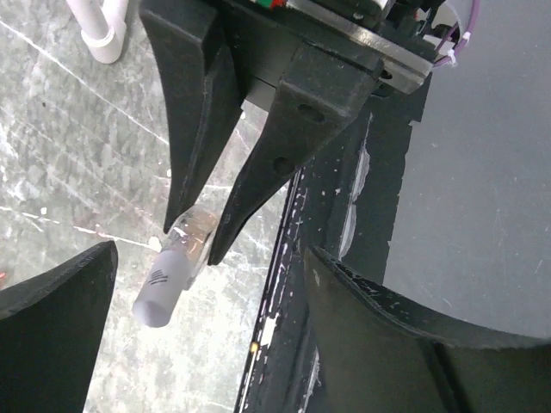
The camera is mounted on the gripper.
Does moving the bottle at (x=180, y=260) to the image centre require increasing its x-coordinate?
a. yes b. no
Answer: a
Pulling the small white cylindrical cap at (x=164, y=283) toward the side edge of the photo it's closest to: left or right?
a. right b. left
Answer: b
